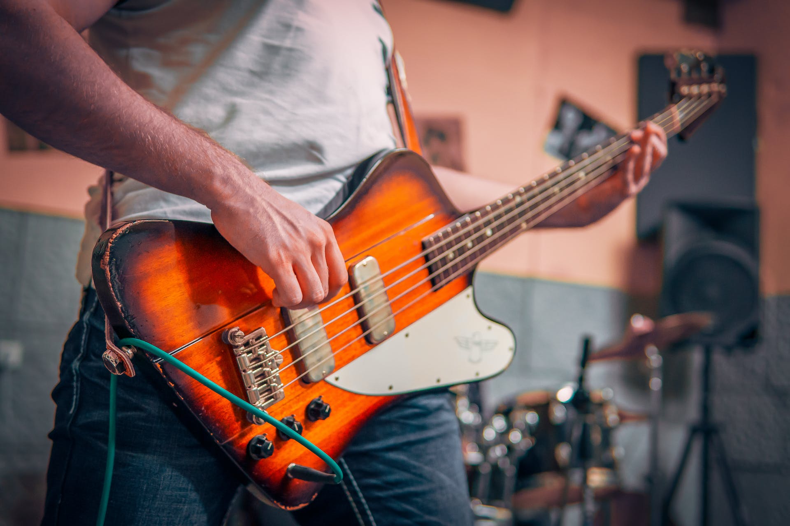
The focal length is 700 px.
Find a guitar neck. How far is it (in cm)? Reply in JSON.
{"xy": [546, 194], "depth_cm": 119.2}
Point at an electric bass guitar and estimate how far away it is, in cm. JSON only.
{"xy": [353, 327], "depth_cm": 90.9}
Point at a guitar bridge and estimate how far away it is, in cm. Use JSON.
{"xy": [256, 367], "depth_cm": 79.5}
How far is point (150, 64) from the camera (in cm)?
88.8
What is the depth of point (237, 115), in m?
0.894
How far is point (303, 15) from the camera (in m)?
0.951
